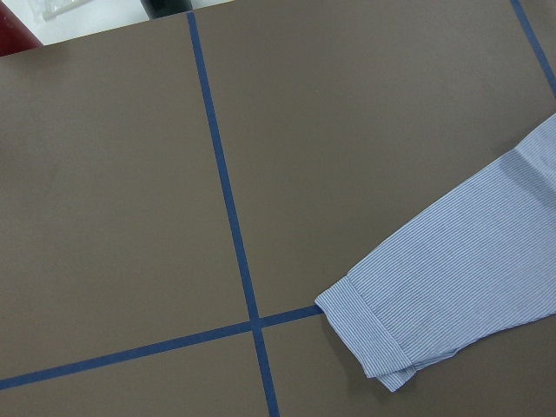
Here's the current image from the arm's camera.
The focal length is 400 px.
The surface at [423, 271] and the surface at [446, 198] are 85 millimetres apart.
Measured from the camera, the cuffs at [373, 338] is 405 millimetres away.
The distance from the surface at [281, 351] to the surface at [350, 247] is 131 millimetres.
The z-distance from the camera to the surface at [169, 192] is 463 millimetres.
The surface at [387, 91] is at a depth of 480 millimetres.
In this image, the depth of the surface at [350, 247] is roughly 438 millimetres.
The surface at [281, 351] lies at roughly 415 millimetres from the camera.
